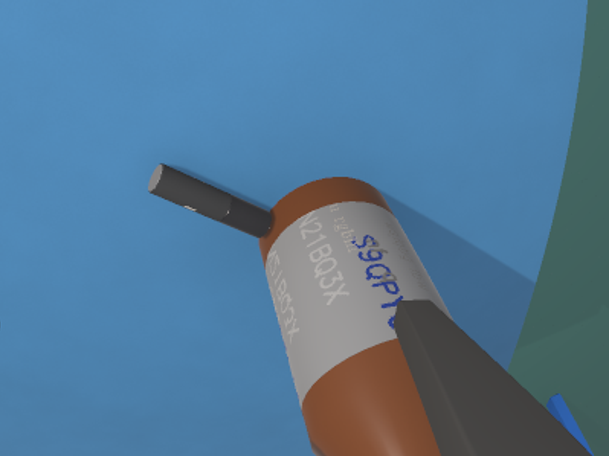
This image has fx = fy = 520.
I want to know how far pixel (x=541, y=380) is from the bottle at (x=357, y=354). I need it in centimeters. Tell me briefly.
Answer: 225.3 cm or so.
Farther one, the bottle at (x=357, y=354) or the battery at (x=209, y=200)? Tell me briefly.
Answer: The battery is deeper.
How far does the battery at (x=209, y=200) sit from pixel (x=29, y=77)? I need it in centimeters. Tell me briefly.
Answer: My estimate is 7.0 cm.
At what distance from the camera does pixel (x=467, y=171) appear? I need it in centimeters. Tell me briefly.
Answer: Maybe 20.1 cm.
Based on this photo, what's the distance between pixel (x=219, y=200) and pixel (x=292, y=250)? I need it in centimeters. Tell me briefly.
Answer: Somewhere around 2.9 cm.
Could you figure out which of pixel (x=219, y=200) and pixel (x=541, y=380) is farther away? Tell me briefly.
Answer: I'd go with pixel (x=541, y=380).
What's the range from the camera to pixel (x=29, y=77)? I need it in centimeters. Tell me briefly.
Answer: The depth is 13.3 cm.
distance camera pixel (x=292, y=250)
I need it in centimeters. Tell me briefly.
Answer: Looks like 16.9 cm.
